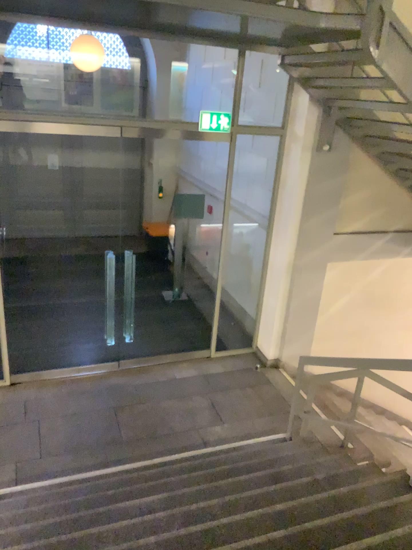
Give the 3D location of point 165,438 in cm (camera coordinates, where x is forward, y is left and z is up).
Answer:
(455, 40, -168)

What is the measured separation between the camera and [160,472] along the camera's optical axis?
145 inches

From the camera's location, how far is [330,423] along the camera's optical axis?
473cm

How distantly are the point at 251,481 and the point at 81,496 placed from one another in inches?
48.5

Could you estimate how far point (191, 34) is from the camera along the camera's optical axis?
4035 mm

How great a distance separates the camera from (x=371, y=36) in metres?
3.21

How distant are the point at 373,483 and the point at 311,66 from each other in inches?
137

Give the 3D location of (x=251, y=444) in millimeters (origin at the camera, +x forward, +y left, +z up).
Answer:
(4246, -424, -1622)

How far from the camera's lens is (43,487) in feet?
11.8

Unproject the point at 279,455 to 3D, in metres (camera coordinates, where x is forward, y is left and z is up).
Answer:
(3.83, -0.62, -1.55)

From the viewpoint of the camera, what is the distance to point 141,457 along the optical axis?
4.17 metres

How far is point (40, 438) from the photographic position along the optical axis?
14.7ft

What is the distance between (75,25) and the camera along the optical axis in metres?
3.77

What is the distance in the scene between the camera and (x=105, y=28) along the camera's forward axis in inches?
151

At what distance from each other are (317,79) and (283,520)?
3.74m
